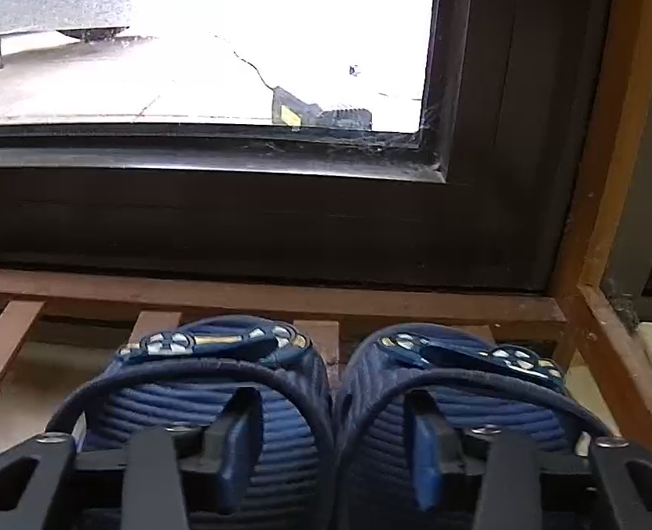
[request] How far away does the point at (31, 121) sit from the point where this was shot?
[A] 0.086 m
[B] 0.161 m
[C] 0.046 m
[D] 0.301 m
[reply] [D]
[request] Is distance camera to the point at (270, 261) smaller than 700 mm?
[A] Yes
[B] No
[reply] [A]
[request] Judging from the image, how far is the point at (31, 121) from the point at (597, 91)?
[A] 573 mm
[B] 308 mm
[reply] [B]
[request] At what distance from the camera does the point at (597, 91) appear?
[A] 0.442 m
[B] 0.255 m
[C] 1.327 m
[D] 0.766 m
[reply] [B]
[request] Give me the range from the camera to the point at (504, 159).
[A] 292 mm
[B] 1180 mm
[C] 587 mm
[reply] [A]
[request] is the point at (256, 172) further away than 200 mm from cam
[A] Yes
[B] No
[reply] [A]
